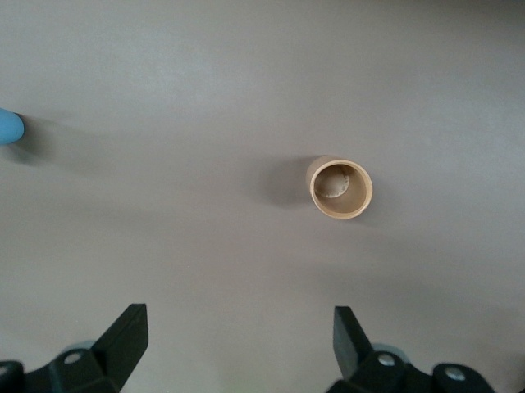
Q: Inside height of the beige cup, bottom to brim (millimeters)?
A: 118
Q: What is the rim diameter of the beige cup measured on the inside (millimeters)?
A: 75
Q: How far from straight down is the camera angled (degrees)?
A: 12
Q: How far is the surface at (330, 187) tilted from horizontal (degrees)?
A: 3
